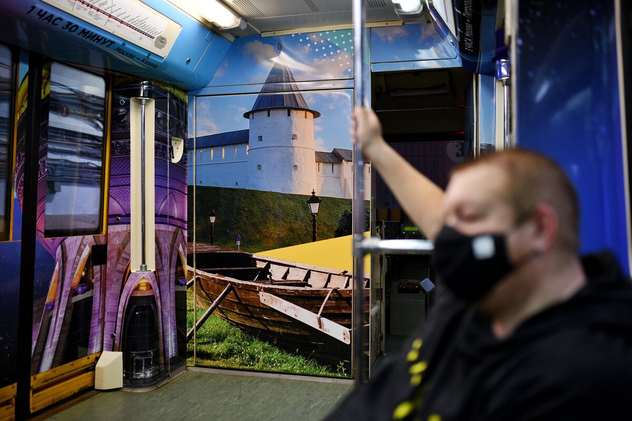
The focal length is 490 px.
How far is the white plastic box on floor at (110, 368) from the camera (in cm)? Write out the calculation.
Edges: (108, 350), (108, 390)
Actual size ≈ 27.2 cm
Size in the image = 390 - 350 = 40 px
Distance from the camera = focal length × actual size / size in the image = 490 × 27.2 / 40 = 333.2 cm
